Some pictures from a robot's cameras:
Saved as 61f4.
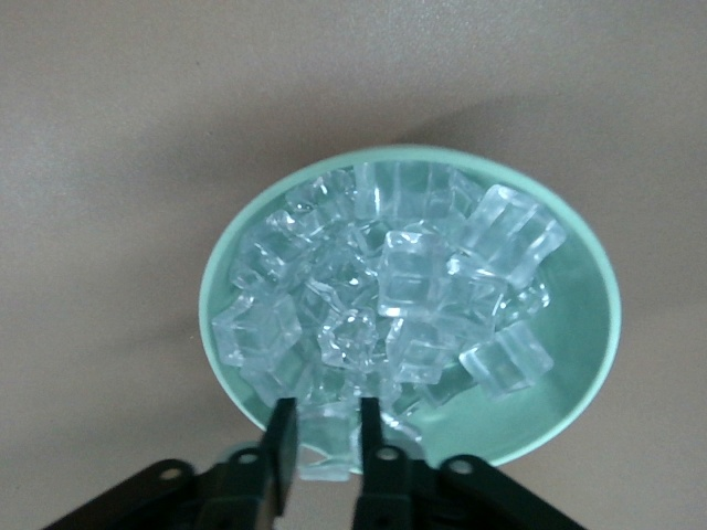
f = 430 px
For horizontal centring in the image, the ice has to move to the left.
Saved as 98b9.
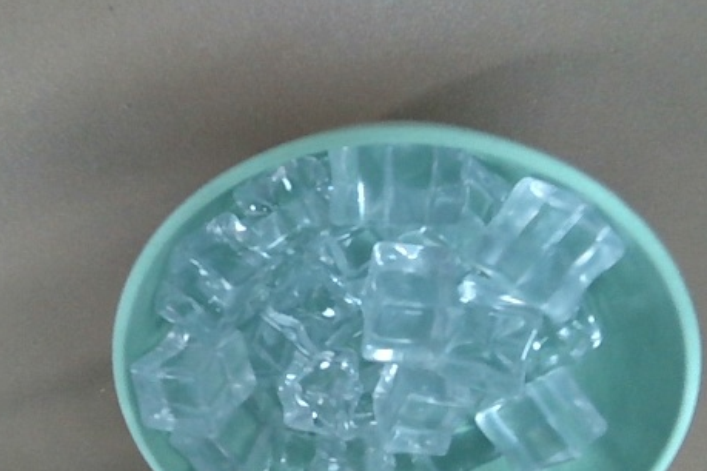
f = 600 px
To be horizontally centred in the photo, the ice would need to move left.
